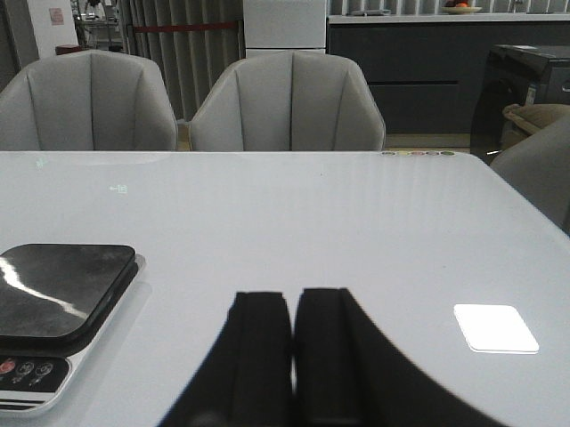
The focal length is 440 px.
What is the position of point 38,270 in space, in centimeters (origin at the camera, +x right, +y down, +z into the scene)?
(-23.0, 6.4, 41.8)

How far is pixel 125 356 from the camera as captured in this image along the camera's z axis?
1.194 ft

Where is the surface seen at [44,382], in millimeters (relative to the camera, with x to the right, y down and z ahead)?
(-166, 126, 309)

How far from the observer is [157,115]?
3.531 feet

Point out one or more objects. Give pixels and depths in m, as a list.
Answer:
- scale (58,312): 0.360 m

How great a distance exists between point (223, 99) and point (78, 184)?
18.59 inches

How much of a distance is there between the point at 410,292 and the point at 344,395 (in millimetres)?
380

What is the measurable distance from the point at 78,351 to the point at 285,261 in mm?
229

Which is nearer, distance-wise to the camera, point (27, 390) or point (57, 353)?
point (27, 390)

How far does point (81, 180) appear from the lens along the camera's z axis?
753 millimetres

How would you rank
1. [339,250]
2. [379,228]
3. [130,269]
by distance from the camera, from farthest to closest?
1. [379,228]
2. [339,250]
3. [130,269]

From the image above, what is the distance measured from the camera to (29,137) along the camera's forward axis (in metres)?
1.120

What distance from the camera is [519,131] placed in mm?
1490

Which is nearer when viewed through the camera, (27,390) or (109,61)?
(27,390)

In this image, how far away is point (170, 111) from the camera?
1.083 m

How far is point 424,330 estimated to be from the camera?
389 mm

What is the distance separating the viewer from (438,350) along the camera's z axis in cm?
36.6

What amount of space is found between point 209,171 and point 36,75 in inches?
25.74
